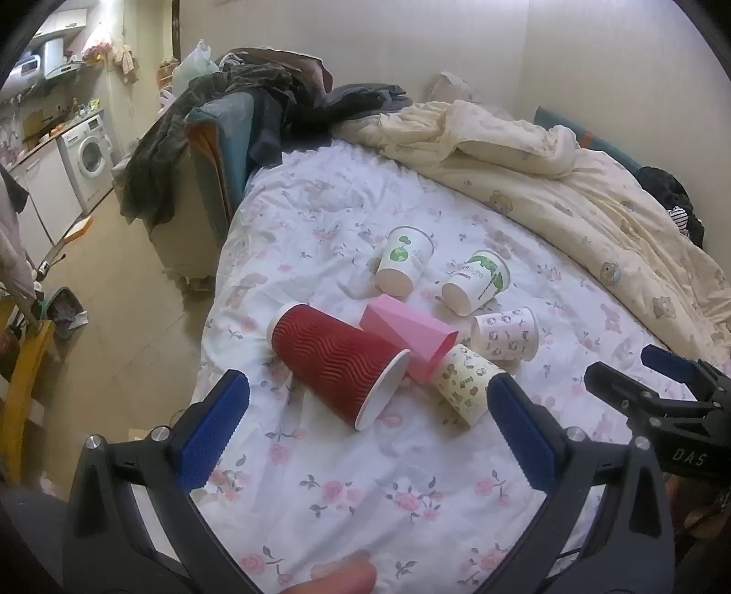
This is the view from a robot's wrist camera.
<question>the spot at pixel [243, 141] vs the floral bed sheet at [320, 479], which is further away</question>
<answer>That's the spot at pixel [243, 141].</answer>
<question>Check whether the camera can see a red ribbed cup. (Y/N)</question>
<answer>Y</answer>
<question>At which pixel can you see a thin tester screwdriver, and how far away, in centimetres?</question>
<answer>I'd need a view that shows the thin tester screwdriver, and this one doesn't.</answer>
